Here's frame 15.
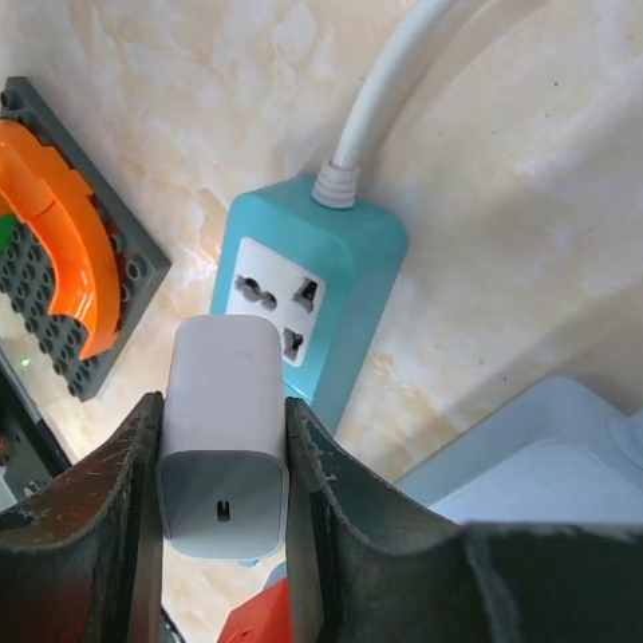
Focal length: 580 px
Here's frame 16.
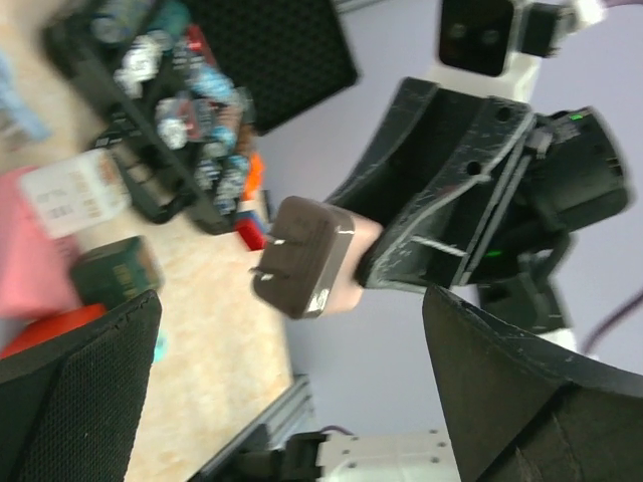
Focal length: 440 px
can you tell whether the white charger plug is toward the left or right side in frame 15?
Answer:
left
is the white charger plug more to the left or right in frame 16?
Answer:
left
